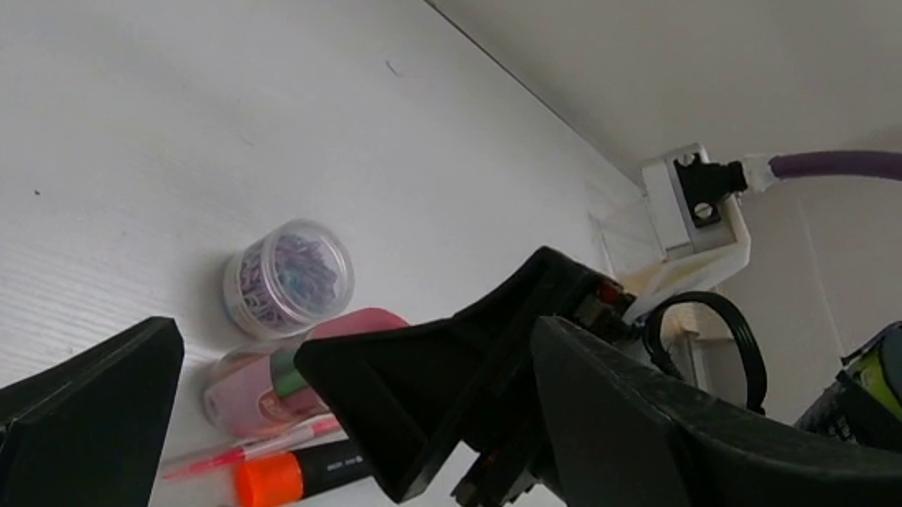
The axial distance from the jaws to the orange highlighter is 4.4 cm.
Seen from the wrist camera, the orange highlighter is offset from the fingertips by 4.0 cm left.
